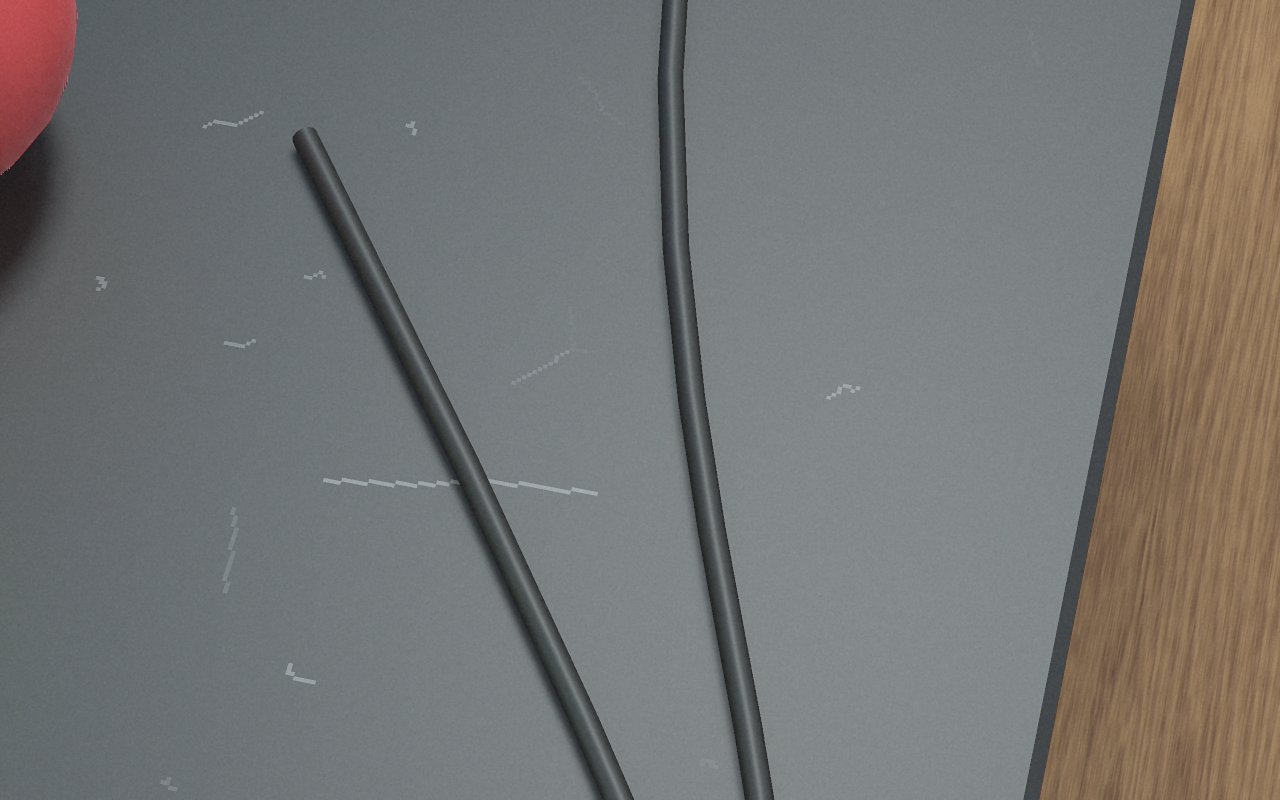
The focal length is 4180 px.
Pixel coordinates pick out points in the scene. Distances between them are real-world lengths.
- the spot at pixel (47, 22) distance from the spot at pixel (451, 17): 7.5 cm.
- the spot at pixel (274, 113) depth (from camera): 65.7 cm.
- spatial distance the spot at pixel (462, 83) to the spot at pixel (691, 413): 7.4 cm.
- sensor-to-spot at pixel (761, 764) distance: 58.8 cm.
- measured distance the spot at pixel (739, 698) to the spot at pixel (274, 113): 12.9 cm.
